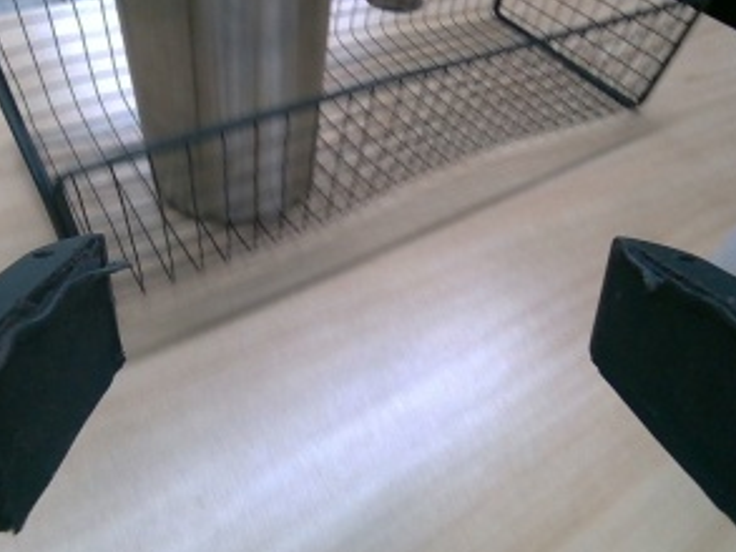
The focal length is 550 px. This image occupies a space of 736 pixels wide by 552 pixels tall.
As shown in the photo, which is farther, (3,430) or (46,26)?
(46,26)

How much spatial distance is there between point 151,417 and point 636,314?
0.173 m

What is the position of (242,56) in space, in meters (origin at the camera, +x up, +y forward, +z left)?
(0.082, 0.199, 0.047)

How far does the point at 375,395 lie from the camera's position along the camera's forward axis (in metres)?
0.221

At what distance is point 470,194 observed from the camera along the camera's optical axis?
0.306m

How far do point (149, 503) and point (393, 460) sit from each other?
8.8cm

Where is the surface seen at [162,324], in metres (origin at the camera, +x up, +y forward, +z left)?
(-0.021, 0.225, 0.088)

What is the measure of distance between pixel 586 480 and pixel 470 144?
0.198 metres

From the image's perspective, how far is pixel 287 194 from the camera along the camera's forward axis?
268 mm

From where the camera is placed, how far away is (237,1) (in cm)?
18.3

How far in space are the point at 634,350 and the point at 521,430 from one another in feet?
0.470

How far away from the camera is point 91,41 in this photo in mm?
349

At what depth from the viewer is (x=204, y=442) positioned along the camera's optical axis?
0.198 metres

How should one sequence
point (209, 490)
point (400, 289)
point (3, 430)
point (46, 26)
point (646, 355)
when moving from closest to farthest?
point (3, 430) < point (646, 355) < point (209, 490) < point (400, 289) < point (46, 26)

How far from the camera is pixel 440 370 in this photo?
23.4cm

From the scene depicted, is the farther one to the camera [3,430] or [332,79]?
[332,79]

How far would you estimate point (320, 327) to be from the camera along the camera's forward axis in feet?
0.778

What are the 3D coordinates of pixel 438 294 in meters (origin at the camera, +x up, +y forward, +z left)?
(-0.009, 0.258, -0.032)

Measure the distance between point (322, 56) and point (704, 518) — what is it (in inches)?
9.21

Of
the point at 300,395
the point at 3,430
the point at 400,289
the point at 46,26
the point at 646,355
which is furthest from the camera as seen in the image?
the point at 46,26

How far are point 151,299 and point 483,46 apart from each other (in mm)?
312

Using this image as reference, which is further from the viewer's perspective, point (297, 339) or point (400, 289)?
point (400, 289)

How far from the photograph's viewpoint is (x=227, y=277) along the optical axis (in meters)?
0.246
